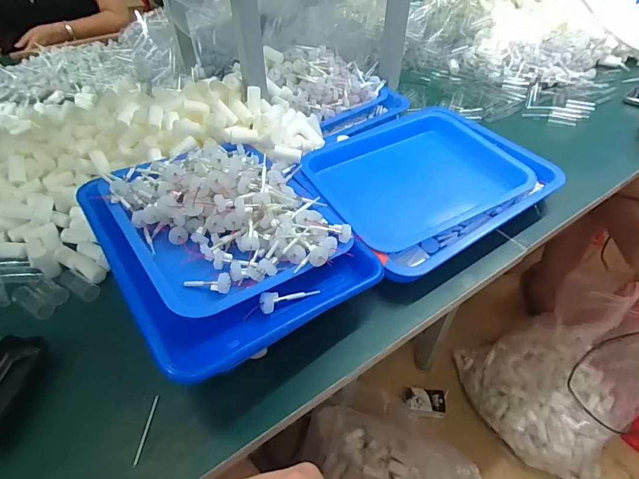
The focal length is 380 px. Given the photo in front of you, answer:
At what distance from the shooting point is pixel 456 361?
1.13 metres

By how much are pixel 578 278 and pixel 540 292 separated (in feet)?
1.28

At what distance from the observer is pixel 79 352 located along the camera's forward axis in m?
0.39

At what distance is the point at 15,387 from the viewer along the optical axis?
1.217ft

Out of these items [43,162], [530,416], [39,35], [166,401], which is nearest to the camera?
[166,401]

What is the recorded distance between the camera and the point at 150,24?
3.010ft

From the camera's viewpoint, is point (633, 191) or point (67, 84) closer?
point (633, 191)

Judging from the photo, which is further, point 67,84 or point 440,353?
point 440,353

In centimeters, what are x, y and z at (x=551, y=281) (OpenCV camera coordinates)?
(69.5, 12.5, 115.3)

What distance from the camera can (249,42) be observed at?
56.8 centimetres

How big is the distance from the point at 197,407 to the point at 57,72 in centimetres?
86.4

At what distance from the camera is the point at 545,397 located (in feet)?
3.12

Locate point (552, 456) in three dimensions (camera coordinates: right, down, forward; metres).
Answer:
(0.547, 0.511, 0.906)

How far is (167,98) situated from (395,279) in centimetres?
45.2

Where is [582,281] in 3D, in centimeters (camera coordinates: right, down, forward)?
(56.5, 9.1, 83.0)

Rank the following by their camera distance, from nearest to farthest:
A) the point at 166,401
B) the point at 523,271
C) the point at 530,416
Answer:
the point at 166,401 → the point at 530,416 → the point at 523,271

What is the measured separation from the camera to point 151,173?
501mm

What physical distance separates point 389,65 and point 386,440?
0.78m

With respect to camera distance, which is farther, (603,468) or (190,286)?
(603,468)

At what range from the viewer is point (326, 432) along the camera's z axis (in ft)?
2.42

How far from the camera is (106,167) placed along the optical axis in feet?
1.82

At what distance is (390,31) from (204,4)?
382 mm

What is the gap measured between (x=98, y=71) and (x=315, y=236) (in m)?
0.78
